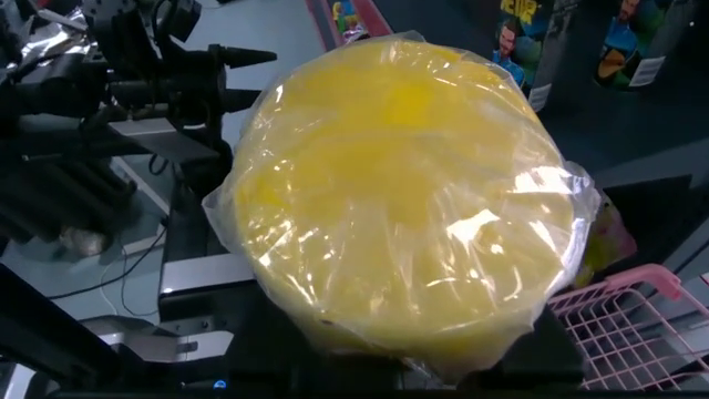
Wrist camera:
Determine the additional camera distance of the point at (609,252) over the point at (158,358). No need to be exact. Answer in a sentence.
The point at (609,252) sits 5 inches further back.
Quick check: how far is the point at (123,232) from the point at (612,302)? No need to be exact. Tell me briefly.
Approximately 71 inches.
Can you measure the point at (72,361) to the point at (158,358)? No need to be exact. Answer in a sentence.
They're about 6 inches apart.
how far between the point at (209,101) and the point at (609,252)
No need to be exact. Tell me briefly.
Somewhere around 25 inches.
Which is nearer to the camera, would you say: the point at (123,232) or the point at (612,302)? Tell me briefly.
Going with the point at (612,302).
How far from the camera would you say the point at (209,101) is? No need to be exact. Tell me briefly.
About 18 inches from the camera.
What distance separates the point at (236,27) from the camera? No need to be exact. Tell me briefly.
About 101 inches.
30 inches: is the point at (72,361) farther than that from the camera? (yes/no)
no
